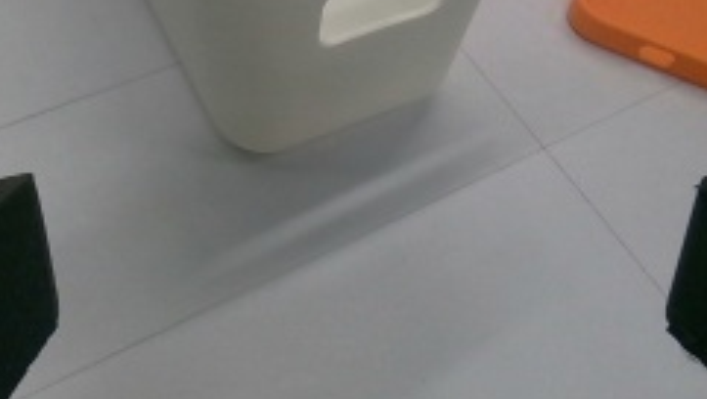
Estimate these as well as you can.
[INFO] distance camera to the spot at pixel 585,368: 0.193 metres
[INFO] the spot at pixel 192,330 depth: 0.183 metres
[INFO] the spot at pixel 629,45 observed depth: 0.260 metres
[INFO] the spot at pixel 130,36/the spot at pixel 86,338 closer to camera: the spot at pixel 86,338
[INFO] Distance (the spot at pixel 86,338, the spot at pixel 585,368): 0.149 metres
